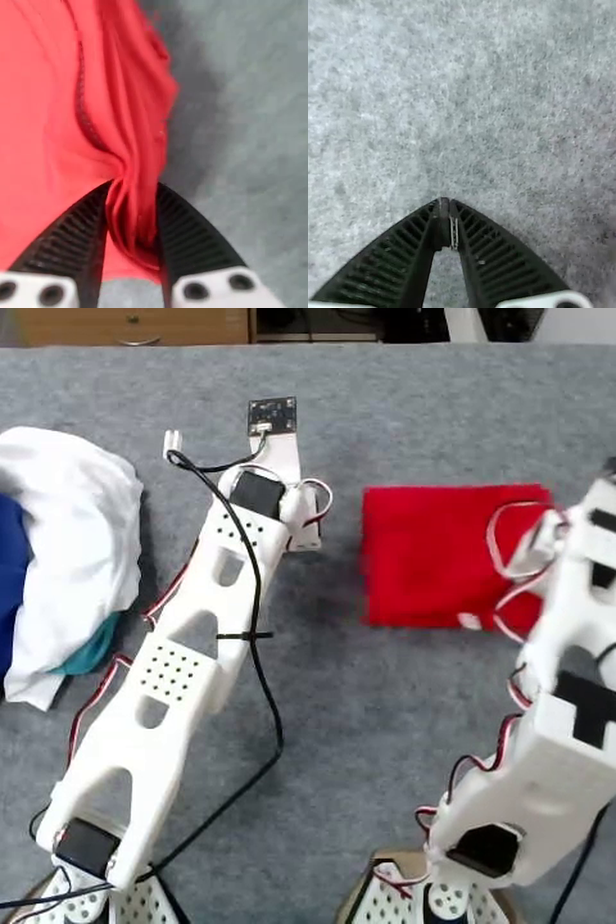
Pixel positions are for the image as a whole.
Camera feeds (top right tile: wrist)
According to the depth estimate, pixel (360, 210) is 4.9 in from the camera.
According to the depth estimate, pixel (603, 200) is 5.3 in from the camera.
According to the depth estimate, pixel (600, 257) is 5.4 in from the camera.
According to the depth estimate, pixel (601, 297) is 5.4 in from the camera.
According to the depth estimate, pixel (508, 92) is 5.0 in from the camera.
